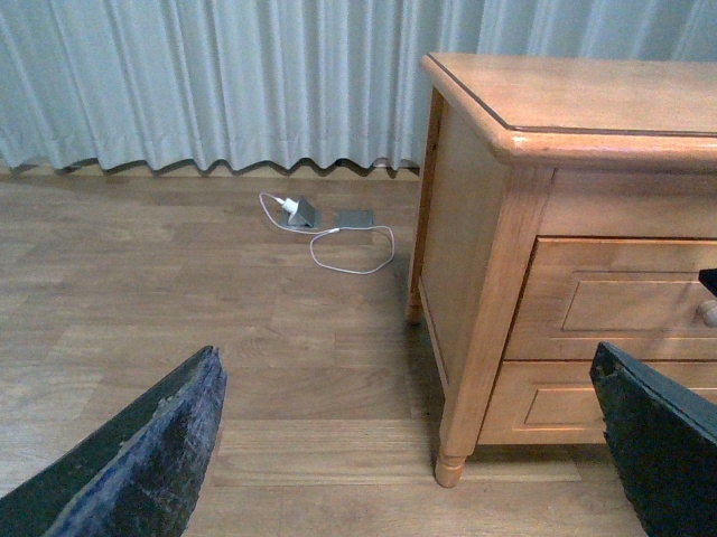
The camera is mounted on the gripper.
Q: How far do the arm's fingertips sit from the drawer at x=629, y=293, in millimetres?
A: About 409mm
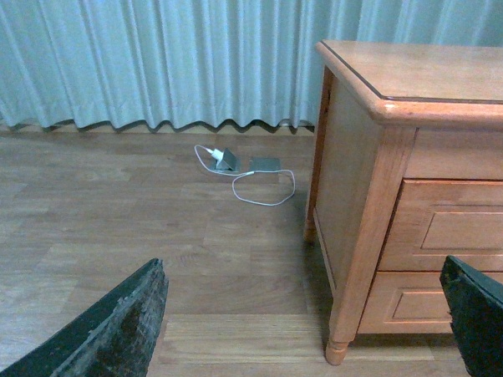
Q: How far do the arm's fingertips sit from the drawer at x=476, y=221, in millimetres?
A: About 418mm
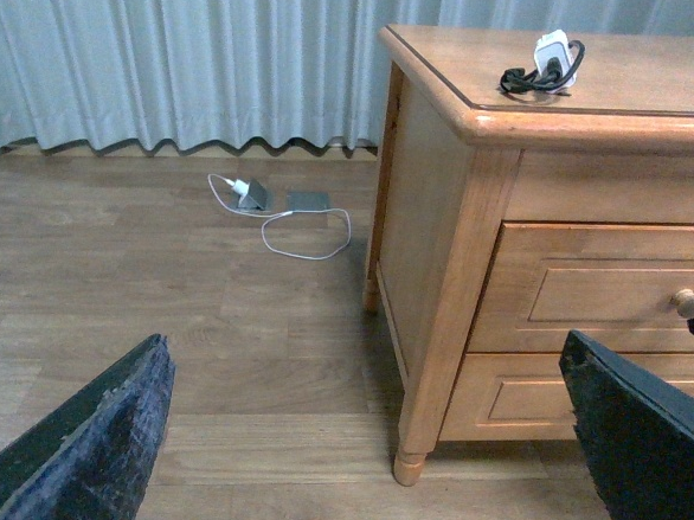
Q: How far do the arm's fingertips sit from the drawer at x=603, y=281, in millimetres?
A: About 412mm
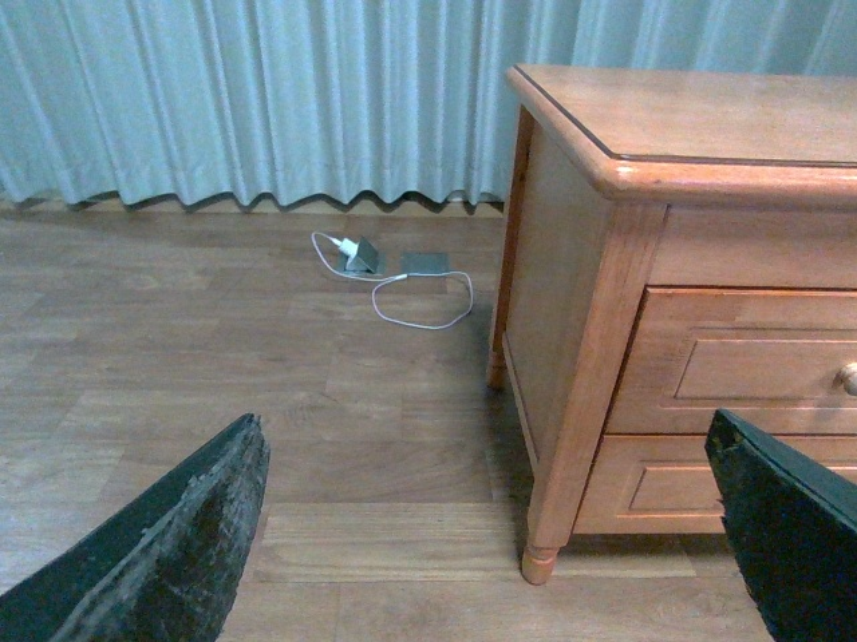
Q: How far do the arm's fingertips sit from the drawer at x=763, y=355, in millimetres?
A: About 417mm
